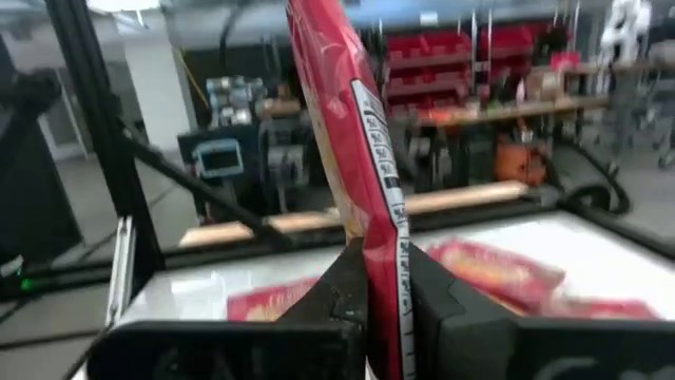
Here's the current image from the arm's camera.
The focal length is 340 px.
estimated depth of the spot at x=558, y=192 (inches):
24
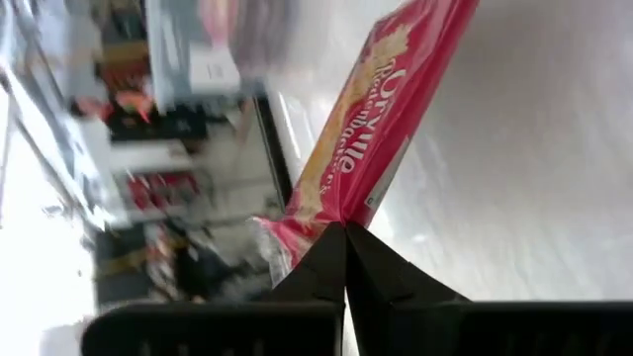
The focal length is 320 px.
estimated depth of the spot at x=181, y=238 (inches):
91
